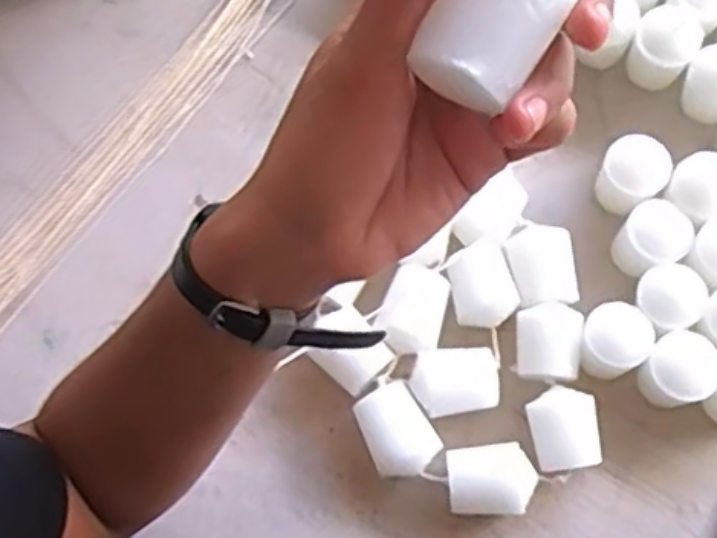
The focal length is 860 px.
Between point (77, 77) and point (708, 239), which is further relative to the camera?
point (77, 77)

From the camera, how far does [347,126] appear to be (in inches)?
10.10

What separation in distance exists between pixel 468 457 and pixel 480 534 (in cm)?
5.0

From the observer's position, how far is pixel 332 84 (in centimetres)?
25.5

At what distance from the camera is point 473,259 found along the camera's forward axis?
50.5cm

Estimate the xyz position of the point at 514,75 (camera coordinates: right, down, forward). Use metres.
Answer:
(0.044, -0.054, 0.239)

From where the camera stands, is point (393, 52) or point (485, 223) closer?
point (393, 52)

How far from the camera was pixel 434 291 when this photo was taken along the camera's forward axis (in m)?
0.504

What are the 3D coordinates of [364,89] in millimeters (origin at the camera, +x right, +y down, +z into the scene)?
(2, -52, 249)

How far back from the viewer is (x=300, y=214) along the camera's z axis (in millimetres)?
279

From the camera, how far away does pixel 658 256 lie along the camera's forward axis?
49.3 cm

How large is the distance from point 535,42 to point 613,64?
36.0 cm

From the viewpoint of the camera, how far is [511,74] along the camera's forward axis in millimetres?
238

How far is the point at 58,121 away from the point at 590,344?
379 mm

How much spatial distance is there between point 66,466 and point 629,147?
35.9 cm

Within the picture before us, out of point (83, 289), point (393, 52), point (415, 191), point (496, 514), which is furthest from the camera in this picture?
point (83, 289)

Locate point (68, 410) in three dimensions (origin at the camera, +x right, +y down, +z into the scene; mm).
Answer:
(-139, 68, 414)

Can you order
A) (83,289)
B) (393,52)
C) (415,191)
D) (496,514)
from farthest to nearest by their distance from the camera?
(83,289)
(496,514)
(415,191)
(393,52)

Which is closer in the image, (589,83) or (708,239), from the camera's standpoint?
(708,239)

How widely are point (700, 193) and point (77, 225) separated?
0.384 meters

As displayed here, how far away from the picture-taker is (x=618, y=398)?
0.505m

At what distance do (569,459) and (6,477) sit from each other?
28.2 cm

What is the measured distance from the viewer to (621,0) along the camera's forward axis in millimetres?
533
